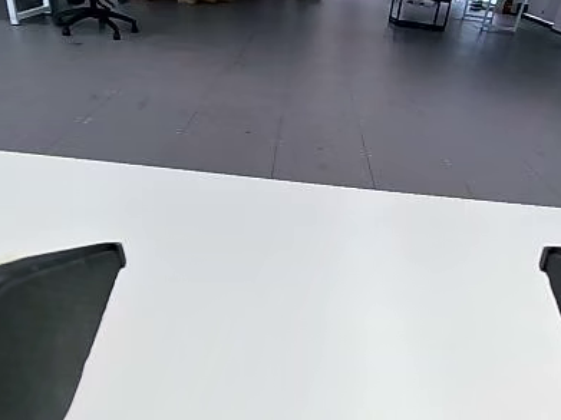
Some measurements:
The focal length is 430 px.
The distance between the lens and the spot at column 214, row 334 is 27 cm.
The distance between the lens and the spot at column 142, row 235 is 35 cm.
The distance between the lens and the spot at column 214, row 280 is 31 cm.
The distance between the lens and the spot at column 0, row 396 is 6 cm.
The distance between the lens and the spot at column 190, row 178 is 44 cm.
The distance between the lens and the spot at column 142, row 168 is 44 cm.
